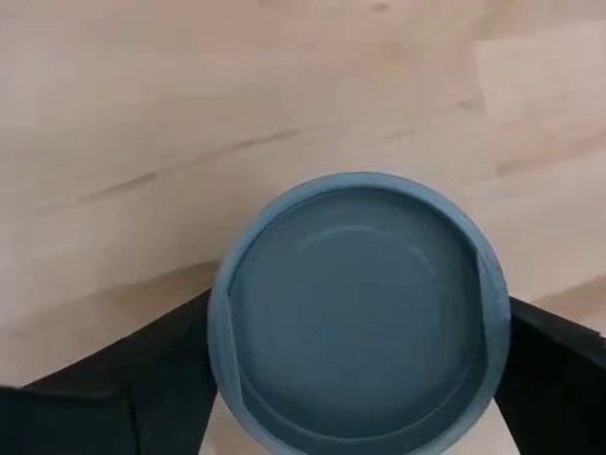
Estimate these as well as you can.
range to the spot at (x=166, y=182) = 4.6 in
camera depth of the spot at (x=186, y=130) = 4.7 in
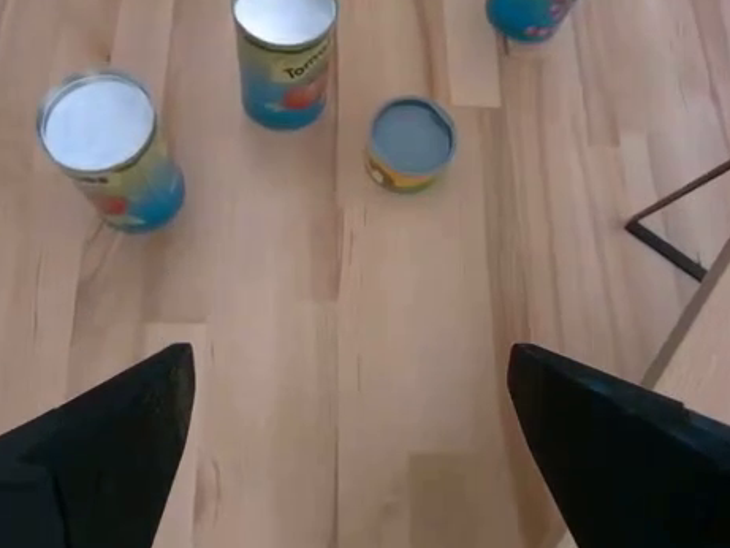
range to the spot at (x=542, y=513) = 13.8 in
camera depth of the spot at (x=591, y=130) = 17.4 in
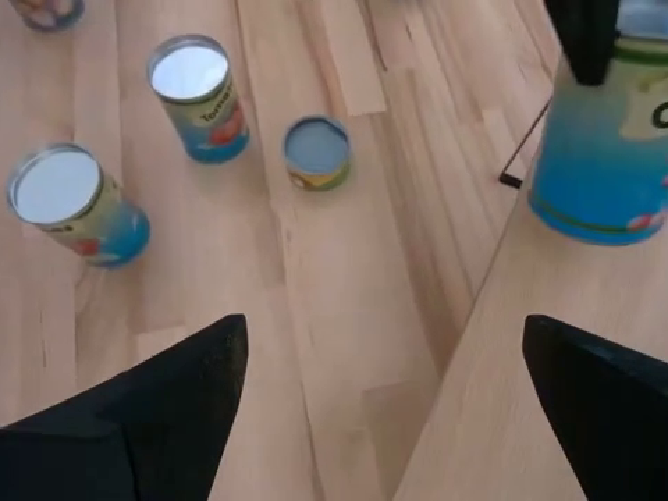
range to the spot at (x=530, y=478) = 8.6 in
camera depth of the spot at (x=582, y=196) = 8.6 in
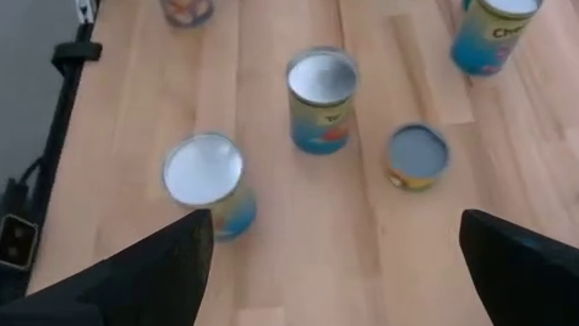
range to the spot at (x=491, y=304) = 3.6 in
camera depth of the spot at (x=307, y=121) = 15.2 in
